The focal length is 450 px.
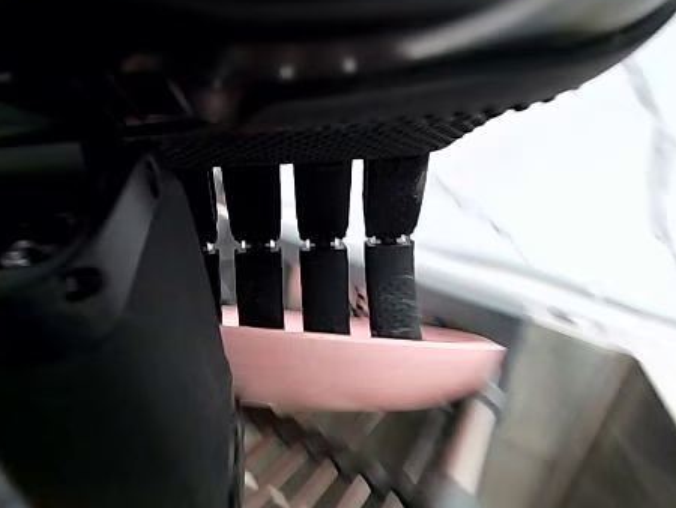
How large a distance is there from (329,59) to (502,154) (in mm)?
391

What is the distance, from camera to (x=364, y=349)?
11.8 cm

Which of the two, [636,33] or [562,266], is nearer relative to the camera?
[636,33]

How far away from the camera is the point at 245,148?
77 millimetres

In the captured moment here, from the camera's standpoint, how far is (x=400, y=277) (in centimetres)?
13.6

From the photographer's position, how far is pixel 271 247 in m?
0.143

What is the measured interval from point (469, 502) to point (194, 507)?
0.082 meters

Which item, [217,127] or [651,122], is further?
[651,122]

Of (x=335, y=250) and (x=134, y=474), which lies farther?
(x=335, y=250)

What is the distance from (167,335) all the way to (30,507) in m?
0.029

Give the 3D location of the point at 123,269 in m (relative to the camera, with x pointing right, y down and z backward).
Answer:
(-0.024, 0.002, -0.048)

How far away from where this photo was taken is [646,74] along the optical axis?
37.5cm

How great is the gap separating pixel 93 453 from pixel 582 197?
0.413 metres

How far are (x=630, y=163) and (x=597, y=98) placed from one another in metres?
0.056

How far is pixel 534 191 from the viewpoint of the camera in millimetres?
406

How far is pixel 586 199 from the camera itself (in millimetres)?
392

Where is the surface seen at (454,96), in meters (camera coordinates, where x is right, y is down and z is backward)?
(0.015, -0.020, -0.063)

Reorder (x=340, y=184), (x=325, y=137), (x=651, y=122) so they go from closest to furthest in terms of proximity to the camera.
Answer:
(x=325, y=137)
(x=340, y=184)
(x=651, y=122)

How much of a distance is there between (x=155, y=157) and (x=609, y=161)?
15.92 inches

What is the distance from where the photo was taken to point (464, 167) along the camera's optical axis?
42.6cm

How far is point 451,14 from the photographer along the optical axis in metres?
0.049

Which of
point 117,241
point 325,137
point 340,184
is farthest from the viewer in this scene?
point 340,184

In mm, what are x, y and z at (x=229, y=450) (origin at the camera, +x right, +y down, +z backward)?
(-18, 32, -71)
